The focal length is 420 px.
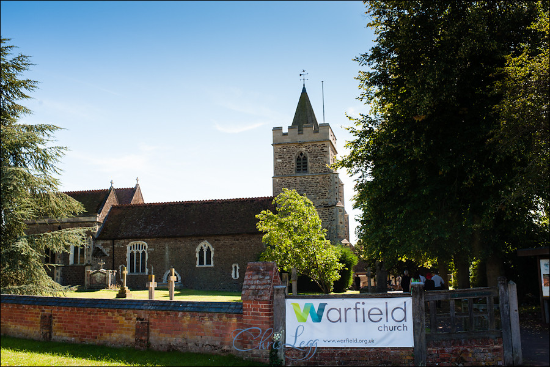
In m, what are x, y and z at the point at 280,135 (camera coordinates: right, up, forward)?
(0.41, 3.82, 33.16)

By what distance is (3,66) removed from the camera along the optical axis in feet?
57.3

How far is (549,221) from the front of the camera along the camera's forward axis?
577 inches

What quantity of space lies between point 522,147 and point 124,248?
2486 cm

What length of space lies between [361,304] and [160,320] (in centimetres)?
418

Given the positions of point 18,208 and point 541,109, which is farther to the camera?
point 18,208

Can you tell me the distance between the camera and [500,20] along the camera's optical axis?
13.8 m

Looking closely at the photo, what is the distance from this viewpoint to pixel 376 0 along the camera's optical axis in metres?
16.0

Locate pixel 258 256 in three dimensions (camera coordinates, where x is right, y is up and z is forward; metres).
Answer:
(-1.06, -4.61, 26.28)

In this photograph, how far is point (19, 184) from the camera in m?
15.9

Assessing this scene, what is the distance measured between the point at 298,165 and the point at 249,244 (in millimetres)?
8344

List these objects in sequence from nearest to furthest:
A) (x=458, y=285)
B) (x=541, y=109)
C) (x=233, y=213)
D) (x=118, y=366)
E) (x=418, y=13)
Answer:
(x=118, y=366) < (x=541, y=109) < (x=418, y=13) < (x=458, y=285) < (x=233, y=213)

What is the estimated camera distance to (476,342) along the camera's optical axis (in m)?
7.56

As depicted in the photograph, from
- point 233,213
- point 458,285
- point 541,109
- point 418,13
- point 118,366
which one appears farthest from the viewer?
point 233,213

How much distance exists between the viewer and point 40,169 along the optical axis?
1745cm

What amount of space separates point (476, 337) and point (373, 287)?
2349 cm

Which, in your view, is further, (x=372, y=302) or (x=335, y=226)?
(x=335, y=226)

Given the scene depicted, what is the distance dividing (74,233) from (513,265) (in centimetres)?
1947

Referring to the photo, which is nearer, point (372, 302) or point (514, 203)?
point (372, 302)

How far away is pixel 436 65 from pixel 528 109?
3.06m

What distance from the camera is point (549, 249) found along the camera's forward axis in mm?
10578

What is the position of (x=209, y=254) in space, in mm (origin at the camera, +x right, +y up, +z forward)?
(-4372, -4697, 27719)

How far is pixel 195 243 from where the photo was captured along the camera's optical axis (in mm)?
27875
